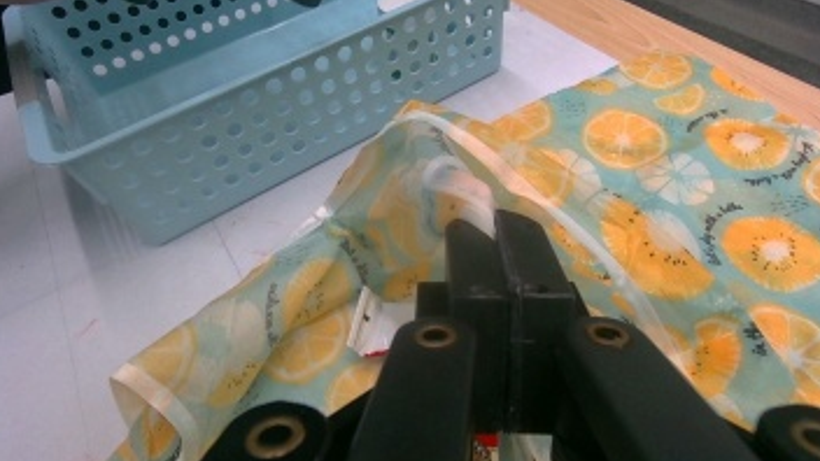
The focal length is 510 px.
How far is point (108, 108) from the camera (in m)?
0.396
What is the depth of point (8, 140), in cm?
38.8
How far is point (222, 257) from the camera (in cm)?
29.4
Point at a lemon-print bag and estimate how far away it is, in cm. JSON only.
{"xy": [741, 240], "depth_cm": 26.0}
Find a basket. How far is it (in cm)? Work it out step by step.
Pixel: (278, 103)
Opposite edges: (26, 142), (504, 11)
Apparent span = √((504 - 26)² + (142 - 11)²) = 496 px
Physical span ≈ 28.1 cm
Depth = focal length × physical span / apparent span = 510 × 28.1 / 496 = 28.9 cm
